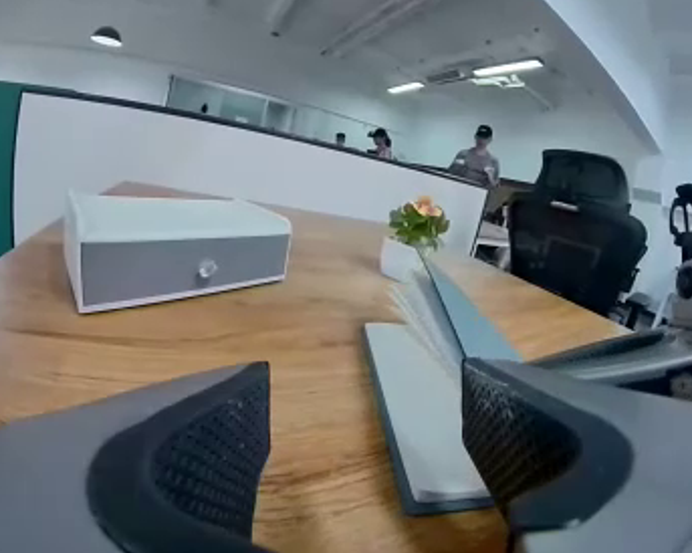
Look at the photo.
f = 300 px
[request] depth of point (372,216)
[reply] ~1.14 m
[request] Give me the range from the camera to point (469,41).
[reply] ~3.51 m
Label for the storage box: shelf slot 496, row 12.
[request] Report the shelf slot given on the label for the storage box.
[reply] The storage box should go in shelf slot 496.
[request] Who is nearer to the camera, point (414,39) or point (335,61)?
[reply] point (414,39)
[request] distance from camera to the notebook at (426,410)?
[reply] ~0.23 m
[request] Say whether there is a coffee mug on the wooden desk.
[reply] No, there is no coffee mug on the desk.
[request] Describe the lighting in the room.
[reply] Bright and fairly even indoor lighting
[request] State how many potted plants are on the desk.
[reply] One potted plant
